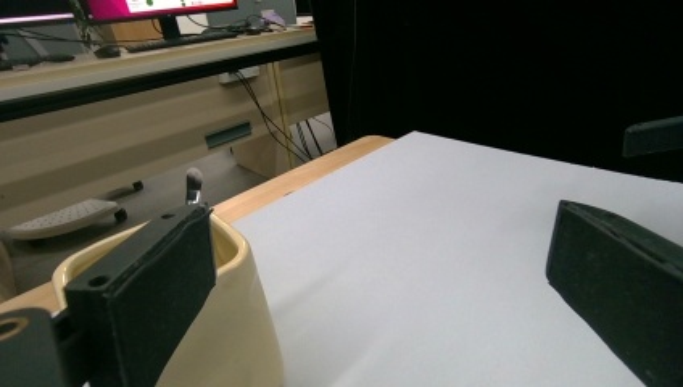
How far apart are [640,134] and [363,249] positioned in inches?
9.64

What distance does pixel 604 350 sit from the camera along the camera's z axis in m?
0.223

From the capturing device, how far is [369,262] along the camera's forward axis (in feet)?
1.062

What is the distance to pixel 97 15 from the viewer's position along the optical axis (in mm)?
1346

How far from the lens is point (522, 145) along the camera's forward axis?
3.860 feet

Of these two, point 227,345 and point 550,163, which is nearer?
point 227,345

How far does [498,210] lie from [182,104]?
1.272 meters

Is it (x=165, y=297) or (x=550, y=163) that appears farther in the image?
(x=550, y=163)

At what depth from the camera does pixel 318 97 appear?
1.763 m

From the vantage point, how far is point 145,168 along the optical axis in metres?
1.312

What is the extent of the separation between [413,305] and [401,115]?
1396mm

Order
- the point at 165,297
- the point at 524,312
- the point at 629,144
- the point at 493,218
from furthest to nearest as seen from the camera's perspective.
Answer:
the point at 493,218 > the point at 629,144 > the point at 524,312 > the point at 165,297

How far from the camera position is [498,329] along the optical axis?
0.806 ft

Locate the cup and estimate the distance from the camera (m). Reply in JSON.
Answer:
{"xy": [208, 321], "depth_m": 0.163}

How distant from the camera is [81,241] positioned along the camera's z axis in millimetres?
1549

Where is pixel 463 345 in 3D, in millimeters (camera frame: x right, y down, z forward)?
(83, 104, 238)

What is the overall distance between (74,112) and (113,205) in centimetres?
63.4

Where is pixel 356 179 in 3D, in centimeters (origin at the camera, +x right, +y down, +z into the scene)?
(2.0, -1.9, 47.4)
